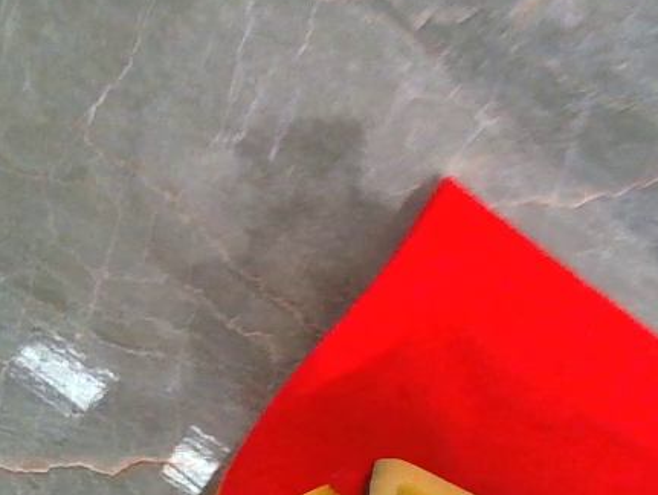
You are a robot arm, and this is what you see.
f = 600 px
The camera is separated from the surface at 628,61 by 13.7 centimeters.
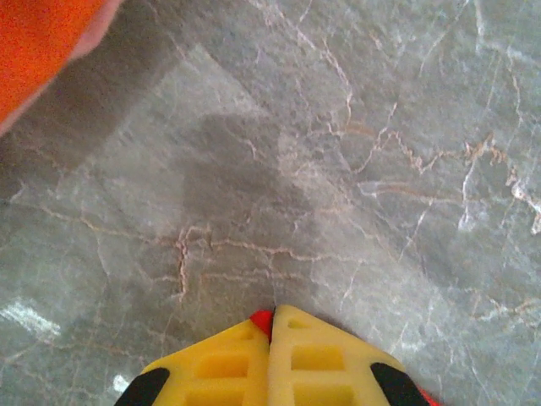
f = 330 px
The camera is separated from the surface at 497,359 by 10.9 centimeters.
